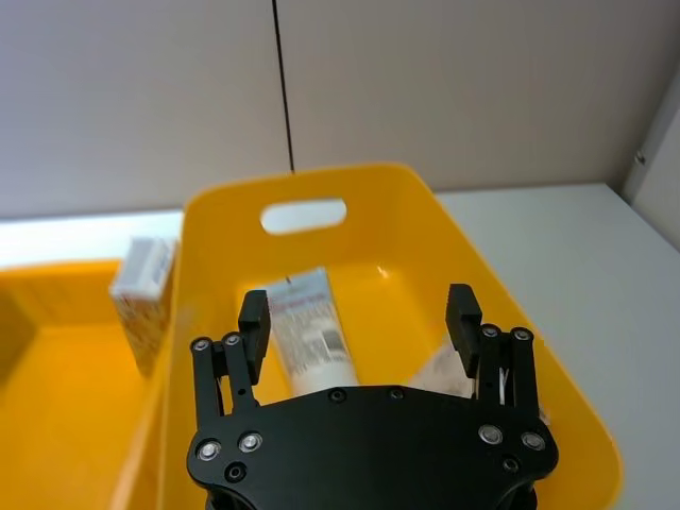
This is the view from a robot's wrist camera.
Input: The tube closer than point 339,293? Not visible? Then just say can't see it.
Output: Yes.
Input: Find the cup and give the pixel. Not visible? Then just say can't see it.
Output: can't see it
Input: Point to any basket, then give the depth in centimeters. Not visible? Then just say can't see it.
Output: 214,203, 33.5 cm
